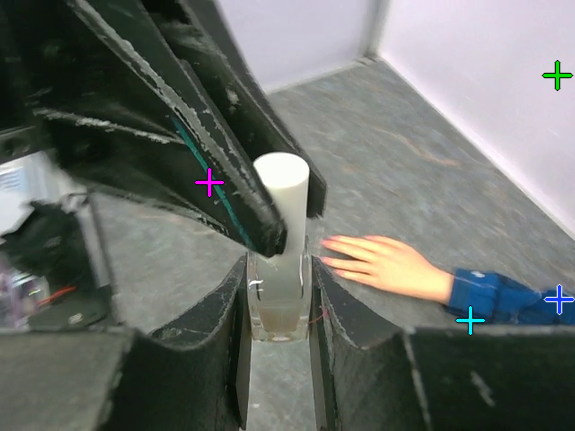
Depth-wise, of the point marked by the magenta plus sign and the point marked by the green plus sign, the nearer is the point marked by the magenta plus sign.
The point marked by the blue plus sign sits 450 millimetres from the camera.
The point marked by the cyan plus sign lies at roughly 478 millimetres from the camera.
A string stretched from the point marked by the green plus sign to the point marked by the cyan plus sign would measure 406 millimetres.
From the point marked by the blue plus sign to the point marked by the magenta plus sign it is 531 millimetres.
